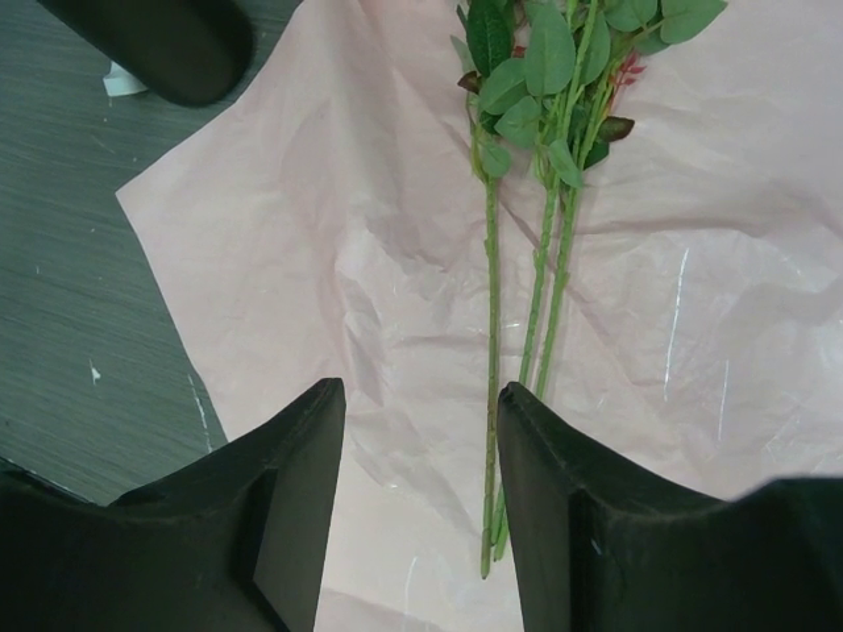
> Which side, right or left, should the arm veer to avoid clipping the paper near column 777, row 339?
left
> With the camera turning leftward, would whatever is at the centre of the current view leave the shot earlier or later than the paper near column 777, row 339?
later
